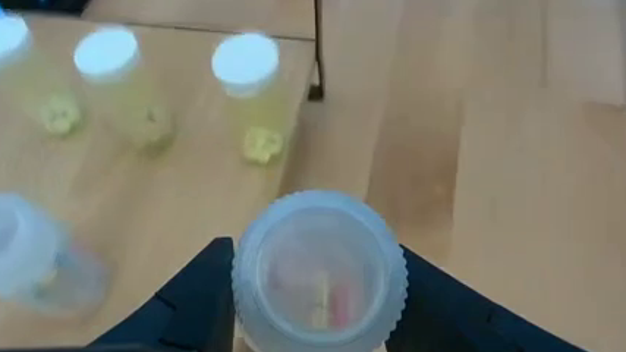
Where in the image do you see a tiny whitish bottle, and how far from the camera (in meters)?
(320, 283), 0.090 meters

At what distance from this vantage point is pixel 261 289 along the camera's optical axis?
0.09 metres

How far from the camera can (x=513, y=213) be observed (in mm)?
266

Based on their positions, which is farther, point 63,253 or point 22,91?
point 22,91

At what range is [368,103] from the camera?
30.6 cm

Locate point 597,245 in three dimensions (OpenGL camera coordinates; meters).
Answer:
(0.146, -0.036, -0.256)

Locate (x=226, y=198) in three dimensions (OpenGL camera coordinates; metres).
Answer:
(-0.041, -0.011, -0.222)

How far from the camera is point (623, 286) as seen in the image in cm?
24.5

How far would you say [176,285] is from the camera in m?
0.08

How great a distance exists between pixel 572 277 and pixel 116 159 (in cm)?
23.8

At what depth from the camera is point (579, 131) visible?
0.957 feet

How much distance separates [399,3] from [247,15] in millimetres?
111

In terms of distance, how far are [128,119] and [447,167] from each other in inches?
6.99

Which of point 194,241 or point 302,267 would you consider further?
point 194,241

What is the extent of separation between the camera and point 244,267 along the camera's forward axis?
0.284ft

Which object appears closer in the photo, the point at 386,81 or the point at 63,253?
the point at 63,253

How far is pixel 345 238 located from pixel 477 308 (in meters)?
0.03

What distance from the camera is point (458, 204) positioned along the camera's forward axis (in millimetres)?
269
